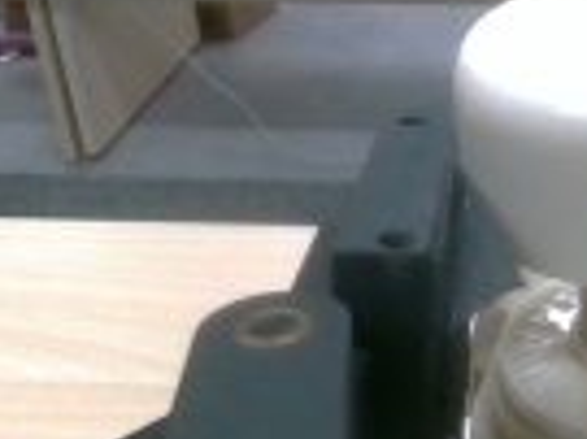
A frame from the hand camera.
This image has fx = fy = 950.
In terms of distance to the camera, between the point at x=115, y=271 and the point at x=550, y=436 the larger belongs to the point at x=115, y=271.
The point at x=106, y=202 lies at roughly 5.8 feet from the camera.
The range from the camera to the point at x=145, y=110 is 6.7 feet.
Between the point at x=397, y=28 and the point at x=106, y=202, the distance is 2.9 feet.
